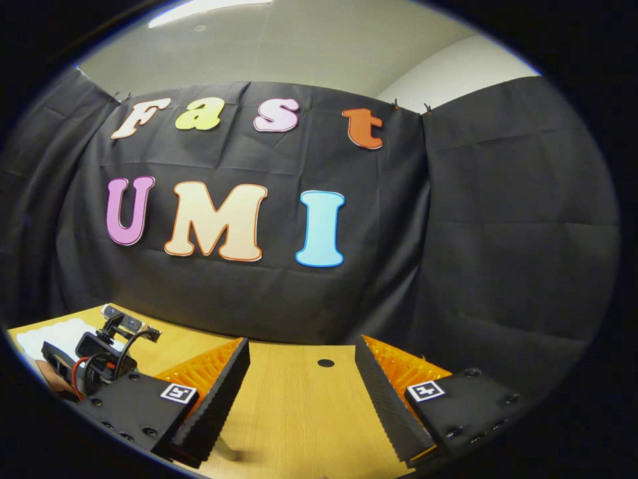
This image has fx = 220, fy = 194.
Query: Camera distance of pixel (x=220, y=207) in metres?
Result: Estimated at 0.666 metres.
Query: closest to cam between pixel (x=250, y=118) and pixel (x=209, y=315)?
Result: The nearer one is pixel (x=209, y=315).
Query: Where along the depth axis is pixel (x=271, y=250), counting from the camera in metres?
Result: The camera is 0.697 metres from pixel (x=271, y=250).
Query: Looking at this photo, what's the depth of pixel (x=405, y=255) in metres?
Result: The depth is 0.818 metres.
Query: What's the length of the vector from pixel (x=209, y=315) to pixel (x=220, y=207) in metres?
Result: I'd say 0.438 metres.
